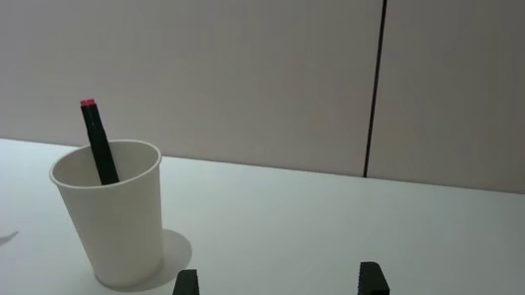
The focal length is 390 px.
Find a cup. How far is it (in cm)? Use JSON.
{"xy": [117, 217], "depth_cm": 31.2}
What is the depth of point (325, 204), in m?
0.470
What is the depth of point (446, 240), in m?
0.411
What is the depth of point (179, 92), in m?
0.538
